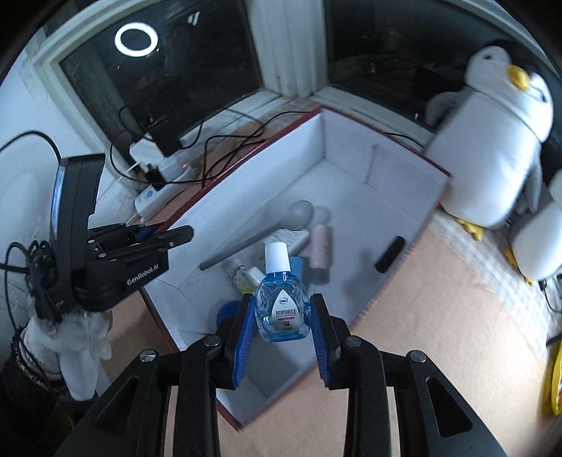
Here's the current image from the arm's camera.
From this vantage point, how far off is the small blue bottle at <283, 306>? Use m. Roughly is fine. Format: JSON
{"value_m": 0.11}

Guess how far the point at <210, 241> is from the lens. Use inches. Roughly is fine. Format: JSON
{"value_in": 10}

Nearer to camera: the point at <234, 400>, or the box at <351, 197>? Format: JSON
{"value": "point at <234, 400>"}

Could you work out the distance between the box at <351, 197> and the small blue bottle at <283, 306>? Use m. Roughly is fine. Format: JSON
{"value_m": 0.23}

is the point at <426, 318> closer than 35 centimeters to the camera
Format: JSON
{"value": true}

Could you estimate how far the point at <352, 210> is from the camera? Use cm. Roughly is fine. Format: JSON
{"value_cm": 28}

